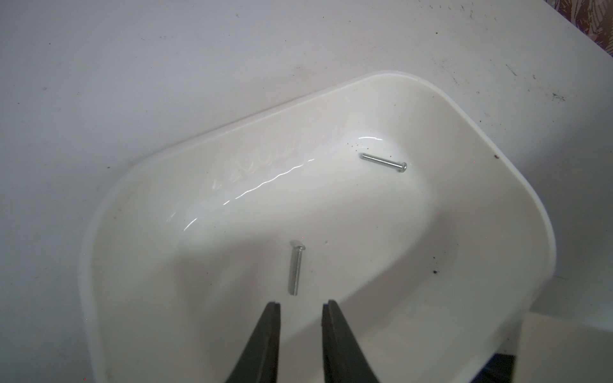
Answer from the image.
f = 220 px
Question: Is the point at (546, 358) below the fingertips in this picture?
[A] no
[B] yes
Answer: [B]

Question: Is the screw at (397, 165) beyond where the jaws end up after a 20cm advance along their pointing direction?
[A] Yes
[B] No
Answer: [B]

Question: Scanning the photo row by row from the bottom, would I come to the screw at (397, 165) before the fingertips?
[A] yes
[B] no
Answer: [B]

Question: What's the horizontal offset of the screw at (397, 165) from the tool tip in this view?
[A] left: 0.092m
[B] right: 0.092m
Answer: [B]

